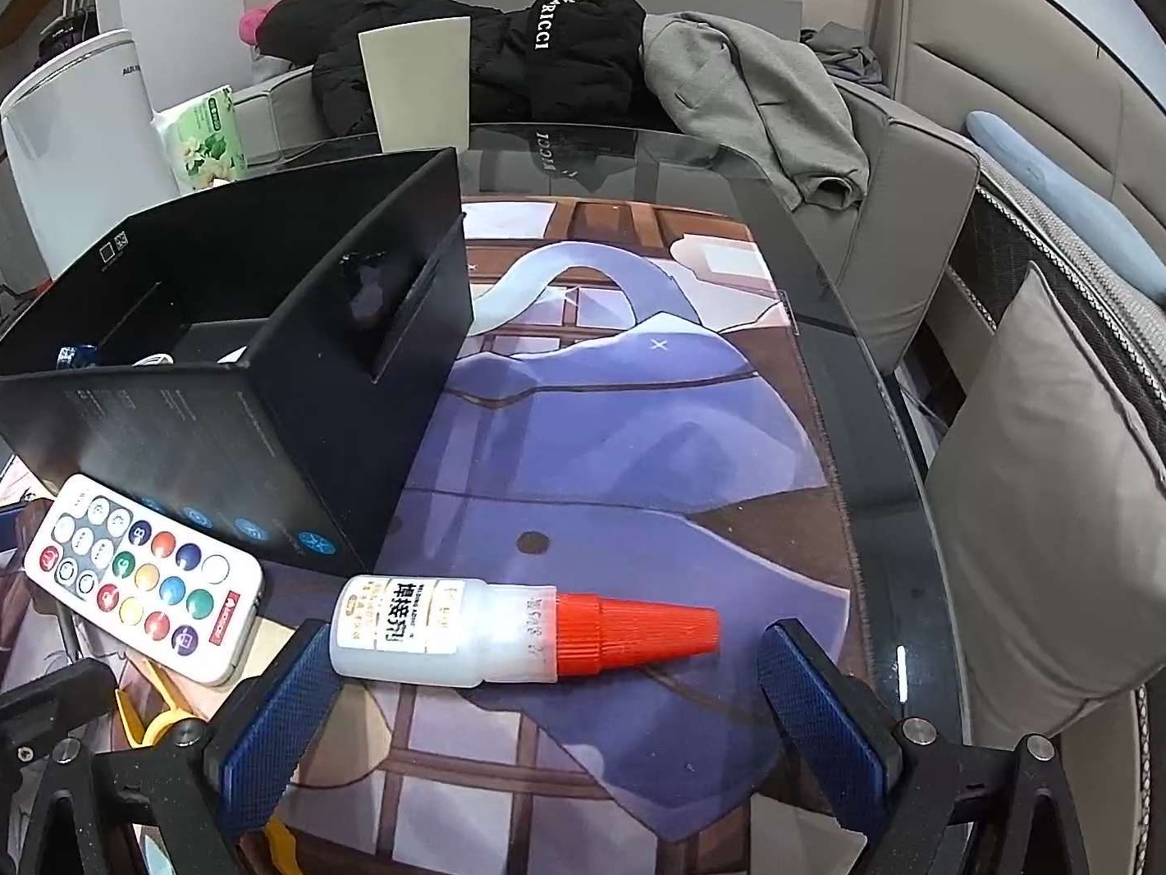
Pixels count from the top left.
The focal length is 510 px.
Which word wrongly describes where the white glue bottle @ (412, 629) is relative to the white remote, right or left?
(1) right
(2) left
(2) left
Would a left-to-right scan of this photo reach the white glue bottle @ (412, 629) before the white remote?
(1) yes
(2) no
(2) no
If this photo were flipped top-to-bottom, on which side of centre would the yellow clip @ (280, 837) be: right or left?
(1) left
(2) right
(1) left
